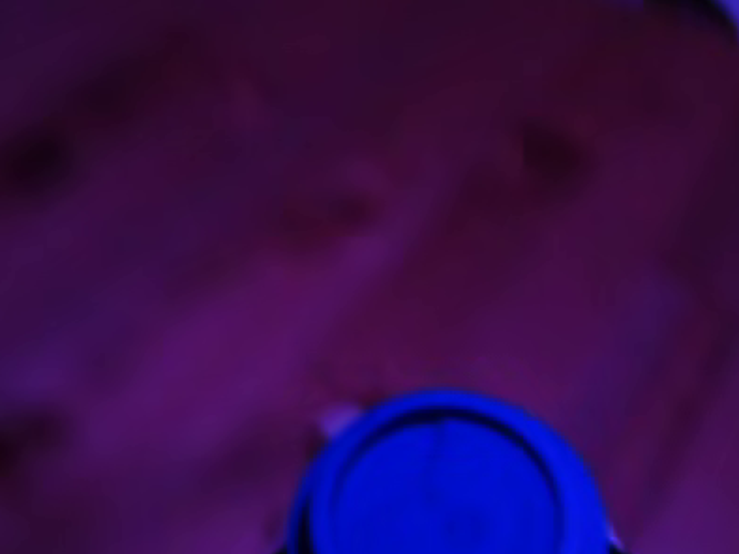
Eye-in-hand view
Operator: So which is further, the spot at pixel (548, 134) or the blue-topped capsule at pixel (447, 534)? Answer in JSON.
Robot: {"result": "spot at pixel (548, 134)"}
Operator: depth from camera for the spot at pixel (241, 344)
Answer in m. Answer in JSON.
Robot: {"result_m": 0.323}
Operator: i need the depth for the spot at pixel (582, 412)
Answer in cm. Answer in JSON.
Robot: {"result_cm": 31.1}
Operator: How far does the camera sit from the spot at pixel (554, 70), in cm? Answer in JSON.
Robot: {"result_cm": 45.2}
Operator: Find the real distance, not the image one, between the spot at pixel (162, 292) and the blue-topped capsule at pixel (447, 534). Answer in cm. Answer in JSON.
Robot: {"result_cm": 26.3}
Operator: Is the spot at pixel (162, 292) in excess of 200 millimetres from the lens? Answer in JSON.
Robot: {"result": true}
